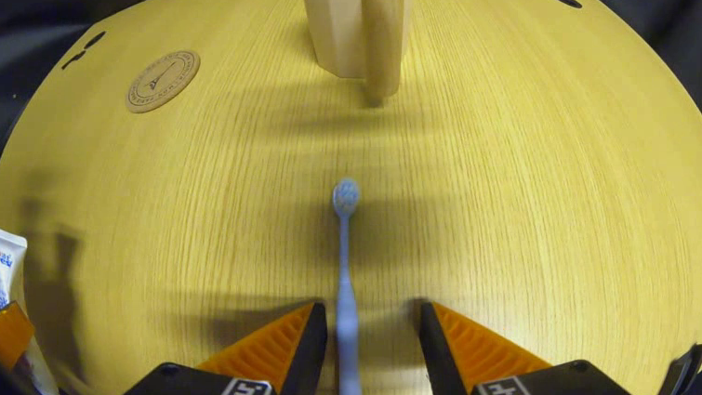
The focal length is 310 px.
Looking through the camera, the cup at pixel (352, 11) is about 154 millimeters away.
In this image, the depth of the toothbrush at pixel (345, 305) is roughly 152 millimeters.
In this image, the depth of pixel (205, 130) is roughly 210 millimeters.
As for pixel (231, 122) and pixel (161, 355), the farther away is pixel (231, 122).
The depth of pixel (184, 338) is 150 millimeters.
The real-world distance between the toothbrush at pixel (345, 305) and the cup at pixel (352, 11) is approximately 197 millimeters.
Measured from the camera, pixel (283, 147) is 198 millimeters away.
